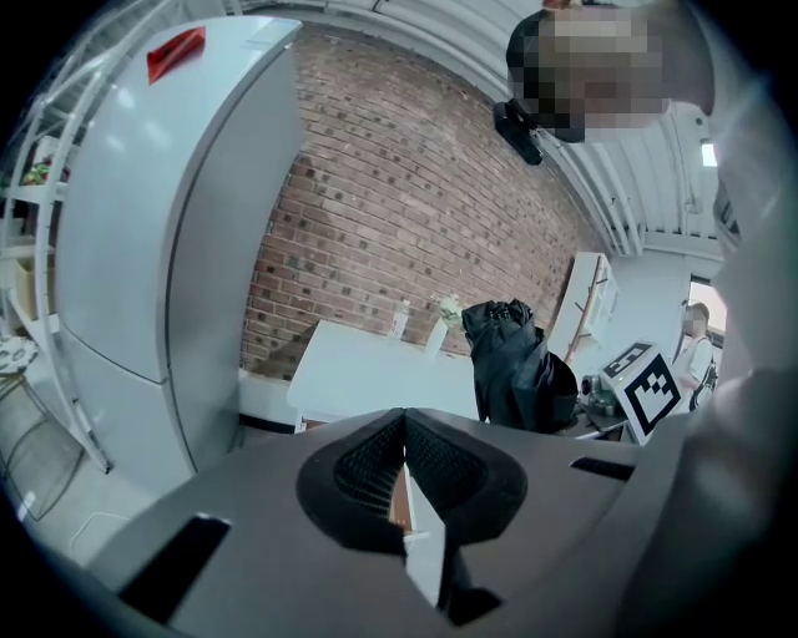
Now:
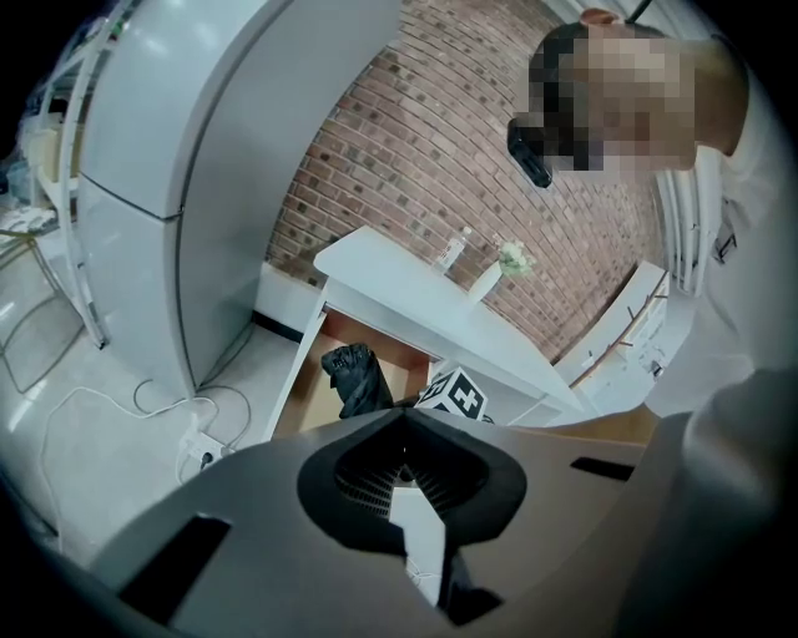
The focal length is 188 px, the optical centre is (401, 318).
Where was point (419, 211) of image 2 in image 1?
[363, 295]
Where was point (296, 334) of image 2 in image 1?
[286, 427]
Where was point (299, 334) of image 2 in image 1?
[290, 427]
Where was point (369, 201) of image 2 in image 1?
[318, 299]
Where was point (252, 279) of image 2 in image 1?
[234, 387]
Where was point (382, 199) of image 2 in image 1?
[328, 295]
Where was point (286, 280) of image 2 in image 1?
[263, 382]
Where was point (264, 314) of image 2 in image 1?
[251, 415]
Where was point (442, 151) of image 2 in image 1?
[367, 239]
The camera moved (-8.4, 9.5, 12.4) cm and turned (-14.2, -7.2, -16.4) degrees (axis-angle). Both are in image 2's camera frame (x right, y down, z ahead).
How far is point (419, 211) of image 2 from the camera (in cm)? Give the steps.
In image 1: (363, 295)
Lens distortion: too large to triangulate
Depth ≈ 73.2 cm
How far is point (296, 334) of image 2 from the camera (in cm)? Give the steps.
In image 1: (286, 427)
Lens distortion: too large to triangulate
Depth ≈ 95.7 cm
